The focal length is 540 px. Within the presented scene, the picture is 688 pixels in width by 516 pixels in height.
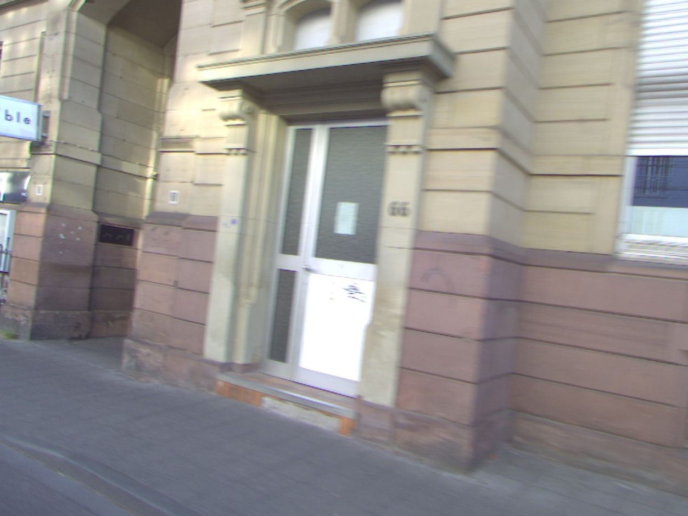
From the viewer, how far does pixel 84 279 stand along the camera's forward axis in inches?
331

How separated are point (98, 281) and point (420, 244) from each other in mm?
6126

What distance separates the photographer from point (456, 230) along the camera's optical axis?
437 centimetres

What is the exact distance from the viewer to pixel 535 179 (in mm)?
4915

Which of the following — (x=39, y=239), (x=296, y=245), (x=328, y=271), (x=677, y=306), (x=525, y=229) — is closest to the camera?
(x=677, y=306)

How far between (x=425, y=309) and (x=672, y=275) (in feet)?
6.54

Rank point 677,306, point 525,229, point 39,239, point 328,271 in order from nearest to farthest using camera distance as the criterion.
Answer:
point 677,306 → point 525,229 → point 328,271 → point 39,239

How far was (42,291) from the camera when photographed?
792 cm

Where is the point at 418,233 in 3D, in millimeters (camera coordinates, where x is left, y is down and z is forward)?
(-637, -197, 4528)

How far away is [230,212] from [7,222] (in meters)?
6.61

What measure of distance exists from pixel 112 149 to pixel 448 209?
6.35 metres

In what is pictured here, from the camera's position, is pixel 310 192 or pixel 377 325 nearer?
pixel 377 325

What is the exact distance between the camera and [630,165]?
184 inches

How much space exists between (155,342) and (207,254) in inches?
48.9

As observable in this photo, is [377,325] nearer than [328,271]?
Yes

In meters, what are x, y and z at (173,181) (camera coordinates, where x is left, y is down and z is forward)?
(1.94, -0.84, 6.46)

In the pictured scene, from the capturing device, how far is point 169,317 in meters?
6.23

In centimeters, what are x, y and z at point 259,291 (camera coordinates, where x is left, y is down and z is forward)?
(86, 34, 573)

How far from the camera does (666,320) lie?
413 centimetres

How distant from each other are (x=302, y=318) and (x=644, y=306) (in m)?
3.19

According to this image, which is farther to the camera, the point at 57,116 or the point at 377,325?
the point at 57,116

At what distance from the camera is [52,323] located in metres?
8.01

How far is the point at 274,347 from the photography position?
230 inches
